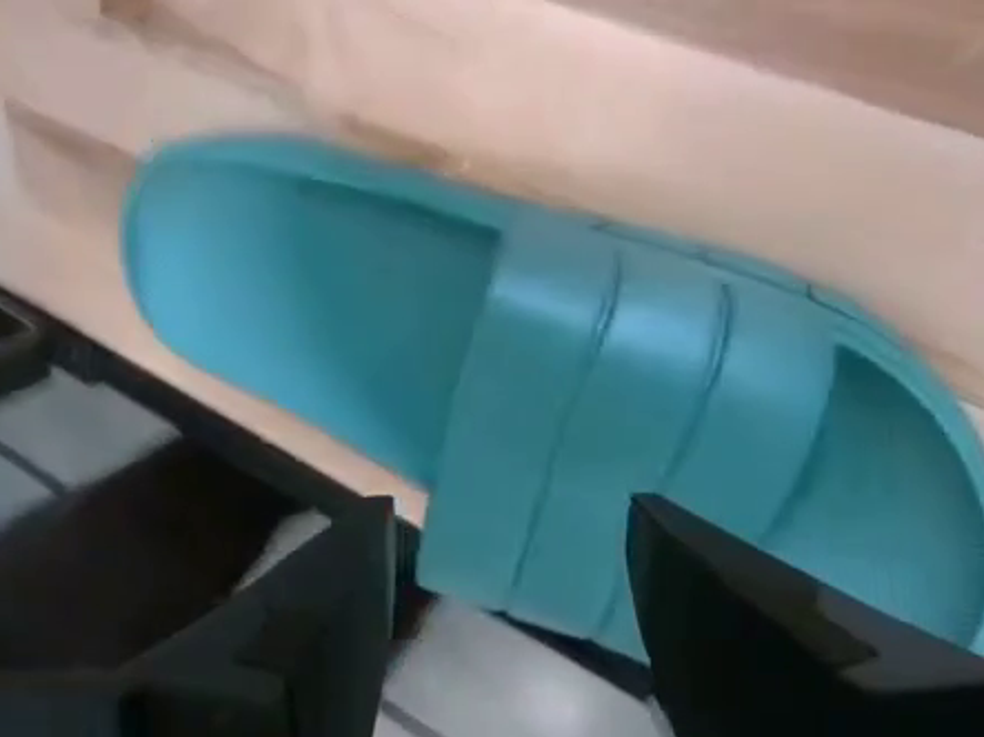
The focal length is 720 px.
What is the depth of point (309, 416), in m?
0.238
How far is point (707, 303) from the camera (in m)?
0.154
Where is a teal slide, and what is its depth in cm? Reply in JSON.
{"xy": [567, 362], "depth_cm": 15.3}
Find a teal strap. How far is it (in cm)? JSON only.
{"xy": [554, 280], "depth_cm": 15.4}
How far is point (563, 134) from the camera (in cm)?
19.2
